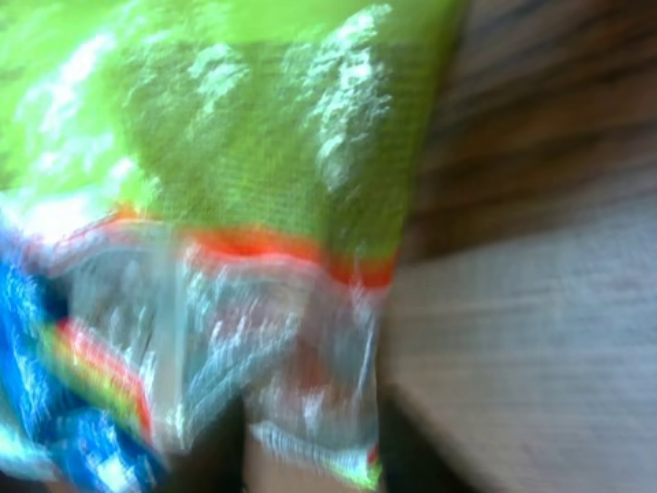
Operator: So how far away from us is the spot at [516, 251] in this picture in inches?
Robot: The spot at [516, 251] sits about 4.1 inches away.
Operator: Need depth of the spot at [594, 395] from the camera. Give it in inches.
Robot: The depth is 4.5 inches.
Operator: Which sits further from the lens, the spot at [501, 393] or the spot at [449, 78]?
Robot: The spot at [501, 393], it's more distant.
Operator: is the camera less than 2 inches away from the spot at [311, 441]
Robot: Nope.
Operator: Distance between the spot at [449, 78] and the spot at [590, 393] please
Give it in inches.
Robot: Roughly 3.4 inches.
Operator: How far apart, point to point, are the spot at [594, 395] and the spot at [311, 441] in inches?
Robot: Best guess: 3.0 inches.
